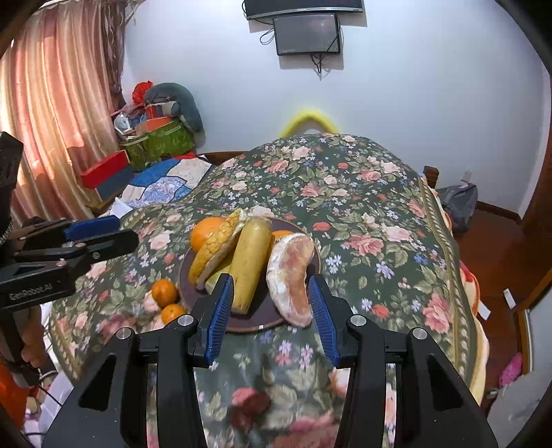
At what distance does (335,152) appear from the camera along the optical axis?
0.56 meters

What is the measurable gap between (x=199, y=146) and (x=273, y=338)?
1855 mm

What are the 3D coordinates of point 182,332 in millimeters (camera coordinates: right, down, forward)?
(-32, 39, 68)

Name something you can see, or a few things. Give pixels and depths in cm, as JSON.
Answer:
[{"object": "dark round plate", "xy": [255, 324], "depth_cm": 21.6}, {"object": "yellow pomelo peel wedge", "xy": [216, 248], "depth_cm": 23.5}, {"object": "peeled pink pomelo segment", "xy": [292, 272], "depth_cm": 22.1}, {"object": "green bag", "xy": [162, 141], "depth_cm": 135.5}]

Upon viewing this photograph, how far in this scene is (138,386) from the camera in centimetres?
4.7

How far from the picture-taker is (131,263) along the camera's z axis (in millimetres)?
301

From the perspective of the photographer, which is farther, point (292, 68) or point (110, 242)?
point (292, 68)

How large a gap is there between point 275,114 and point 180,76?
89.2cm

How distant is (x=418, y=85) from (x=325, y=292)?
1500 millimetres

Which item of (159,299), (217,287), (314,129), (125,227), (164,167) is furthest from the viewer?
(314,129)

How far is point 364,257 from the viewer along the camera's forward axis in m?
0.28

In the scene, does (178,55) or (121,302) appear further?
(178,55)

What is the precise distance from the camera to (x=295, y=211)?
427 mm

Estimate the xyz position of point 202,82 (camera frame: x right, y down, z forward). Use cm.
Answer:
(-52.3, -113.7, 131.9)

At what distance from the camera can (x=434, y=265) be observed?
0.25 metres

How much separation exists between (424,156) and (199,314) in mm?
1644

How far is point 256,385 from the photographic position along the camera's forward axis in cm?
16.7

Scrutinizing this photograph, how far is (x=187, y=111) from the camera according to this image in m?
1.40
